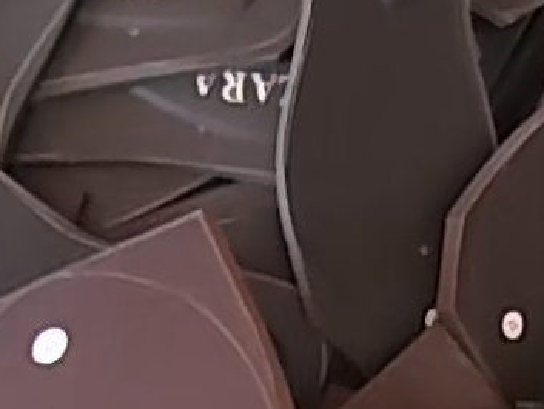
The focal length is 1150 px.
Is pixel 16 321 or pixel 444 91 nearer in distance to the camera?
pixel 16 321

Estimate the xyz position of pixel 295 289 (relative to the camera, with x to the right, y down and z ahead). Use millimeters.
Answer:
(9, 33, 450)

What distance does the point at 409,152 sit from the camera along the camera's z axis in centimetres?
46.6

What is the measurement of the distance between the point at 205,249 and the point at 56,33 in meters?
0.151

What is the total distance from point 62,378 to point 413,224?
0.178 metres

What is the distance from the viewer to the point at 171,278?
333 millimetres

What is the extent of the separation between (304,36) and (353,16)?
0.023m

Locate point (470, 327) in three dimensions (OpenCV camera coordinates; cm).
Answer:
(7.9, 4.9, 45.2)

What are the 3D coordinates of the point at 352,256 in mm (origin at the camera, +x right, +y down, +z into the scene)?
(32, 21, 458)

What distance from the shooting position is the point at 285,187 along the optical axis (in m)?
0.439

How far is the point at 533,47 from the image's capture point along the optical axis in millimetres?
532

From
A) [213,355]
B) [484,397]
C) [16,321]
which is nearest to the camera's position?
[213,355]

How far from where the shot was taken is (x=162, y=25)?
461mm

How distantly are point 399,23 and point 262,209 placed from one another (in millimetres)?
93

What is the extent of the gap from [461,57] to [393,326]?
11.4 centimetres

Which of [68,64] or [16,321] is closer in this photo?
[16,321]

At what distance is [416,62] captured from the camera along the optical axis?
46.6cm

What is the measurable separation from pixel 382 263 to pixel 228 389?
168mm

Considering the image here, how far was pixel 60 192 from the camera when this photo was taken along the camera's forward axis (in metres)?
0.456

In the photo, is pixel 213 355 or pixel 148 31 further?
pixel 148 31

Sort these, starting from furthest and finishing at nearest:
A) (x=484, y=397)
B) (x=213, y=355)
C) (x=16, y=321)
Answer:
(x=484, y=397) → (x=16, y=321) → (x=213, y=355)

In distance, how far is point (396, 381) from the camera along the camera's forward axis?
0.441m

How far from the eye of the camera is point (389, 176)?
0.463 m
